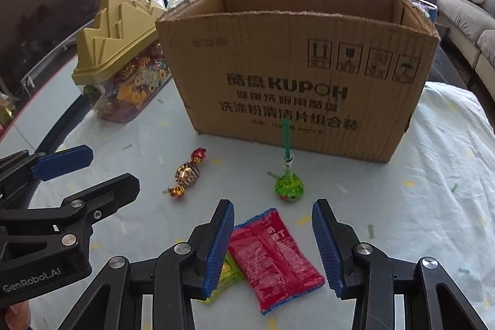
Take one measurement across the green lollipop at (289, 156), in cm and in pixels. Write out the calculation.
Physical size ≈ 7.3 cm
Edges: (289, 124), (289, 200)
Size in pixels = 200 - 124 = 76 px
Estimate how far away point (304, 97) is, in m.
0.187
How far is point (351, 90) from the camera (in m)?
0.168
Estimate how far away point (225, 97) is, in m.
0.214
